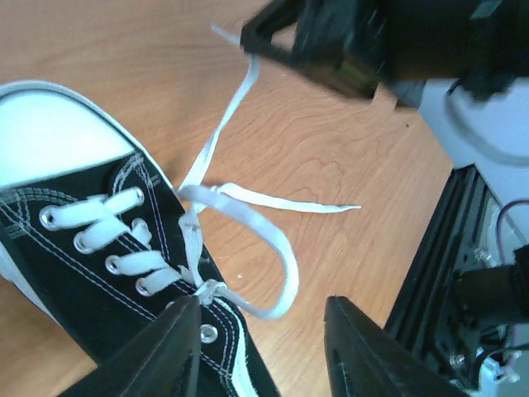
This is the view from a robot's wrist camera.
Query: How far does the hand have to reach forward to get level with the black sneaker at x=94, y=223 in mm? Just the number.
Result: 52
Query: Lateral offset direction of the black sneaker relative to the TCP: left or right?
Result: left
